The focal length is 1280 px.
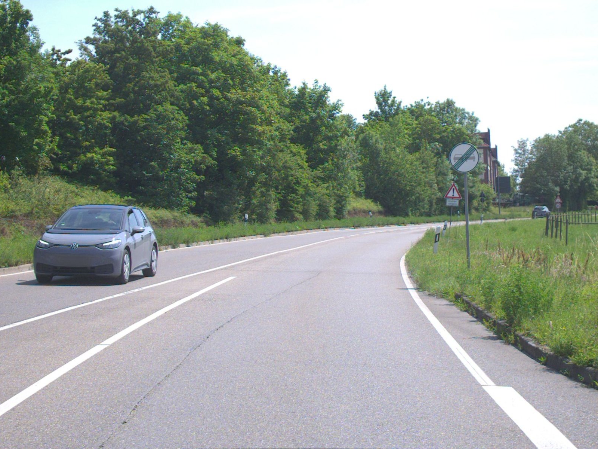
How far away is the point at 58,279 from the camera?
26340mm

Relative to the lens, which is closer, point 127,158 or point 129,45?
point 127,158

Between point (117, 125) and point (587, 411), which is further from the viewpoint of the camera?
point (117, 125)

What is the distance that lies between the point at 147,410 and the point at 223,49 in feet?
216

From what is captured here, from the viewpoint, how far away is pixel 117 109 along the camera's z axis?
71172 millimetres

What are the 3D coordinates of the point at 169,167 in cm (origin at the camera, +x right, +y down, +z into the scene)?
(-667, -290, 6577)

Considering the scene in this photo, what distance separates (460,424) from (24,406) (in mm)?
3304

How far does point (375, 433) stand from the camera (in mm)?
8805

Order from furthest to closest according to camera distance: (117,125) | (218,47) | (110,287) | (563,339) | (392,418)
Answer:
(218,47) > (117,125) > (110,287) > (563,339) > (392,418)

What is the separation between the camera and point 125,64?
69.6 m

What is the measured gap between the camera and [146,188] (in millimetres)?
70509

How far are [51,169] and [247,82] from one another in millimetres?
18097

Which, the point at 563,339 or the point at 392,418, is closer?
the point at 392,418

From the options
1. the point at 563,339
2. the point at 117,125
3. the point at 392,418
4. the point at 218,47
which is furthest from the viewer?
the point at 218,47

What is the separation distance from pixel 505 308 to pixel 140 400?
7.78 m

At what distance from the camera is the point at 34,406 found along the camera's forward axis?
983 centimetres

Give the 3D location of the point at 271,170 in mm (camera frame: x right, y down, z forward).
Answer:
(-1679, -3241, 78096)

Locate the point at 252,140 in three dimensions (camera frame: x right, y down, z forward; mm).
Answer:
(-2748, -4870, 75227)

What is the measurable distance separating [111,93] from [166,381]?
5558 cm

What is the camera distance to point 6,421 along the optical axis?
9.06 meters

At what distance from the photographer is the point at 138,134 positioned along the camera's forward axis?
70238 mm

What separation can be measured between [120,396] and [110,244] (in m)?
15.2

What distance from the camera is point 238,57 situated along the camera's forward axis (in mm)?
75140
